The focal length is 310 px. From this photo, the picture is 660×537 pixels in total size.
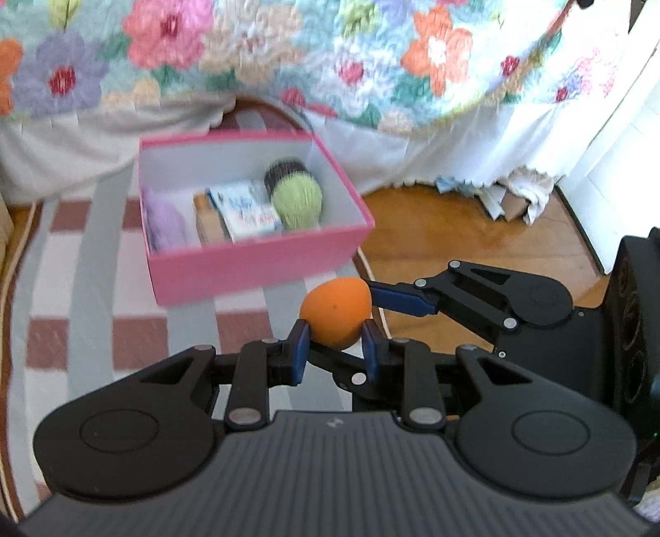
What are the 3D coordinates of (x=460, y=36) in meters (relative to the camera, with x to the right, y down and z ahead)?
(0.229, -0.393, 0.414)

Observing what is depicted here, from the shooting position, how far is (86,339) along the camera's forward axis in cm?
26.2

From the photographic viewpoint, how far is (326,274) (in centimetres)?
46.2

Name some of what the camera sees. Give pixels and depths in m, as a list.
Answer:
- flowered quilt (288,53): 0.369 m
- printed packet (247,215): 0.418 m
- wooden floor (453,231): 0.699 m
- orange egg-shaped sponge (335,311): 0.151 m
- green-tipped brush (295,197): 0.437 m
- pink box (255,264): 0.348 m

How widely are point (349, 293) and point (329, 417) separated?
10.0 cm

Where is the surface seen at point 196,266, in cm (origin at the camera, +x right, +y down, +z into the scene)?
(-14.1, 1.1, 29.7)

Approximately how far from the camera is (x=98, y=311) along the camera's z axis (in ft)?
0.946

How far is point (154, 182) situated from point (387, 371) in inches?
17.56

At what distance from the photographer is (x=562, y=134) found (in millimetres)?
542

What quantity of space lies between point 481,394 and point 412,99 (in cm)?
48.5

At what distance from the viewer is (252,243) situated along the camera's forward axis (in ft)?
1.018

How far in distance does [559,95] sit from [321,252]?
621 mm

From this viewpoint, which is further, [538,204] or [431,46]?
[538,204]

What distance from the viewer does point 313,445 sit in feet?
0.171

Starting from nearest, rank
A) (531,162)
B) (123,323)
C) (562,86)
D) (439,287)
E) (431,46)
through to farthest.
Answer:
(439,287), (123,323), (431,46), (562,86), (531,162)

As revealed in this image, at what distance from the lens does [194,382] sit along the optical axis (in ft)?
0.231

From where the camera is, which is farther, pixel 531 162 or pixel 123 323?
pixel 531 162

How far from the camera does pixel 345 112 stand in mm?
466
